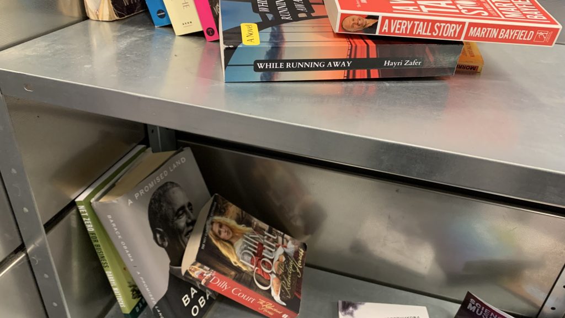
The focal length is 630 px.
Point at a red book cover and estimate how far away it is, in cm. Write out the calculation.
Position in the image: (245, 259)
Edges: (195, 224), (300, 298)
Size in the image = √((300 − 195)² + (298 − 224)²) = 128 px
Real size ≈ 19.0 cm
Depth = focal length × real size ÷ size in the image = 630 × 19.0 ÷ 128 = 93.5 cm
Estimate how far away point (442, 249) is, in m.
0.977
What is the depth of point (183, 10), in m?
0.784
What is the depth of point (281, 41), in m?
0.691
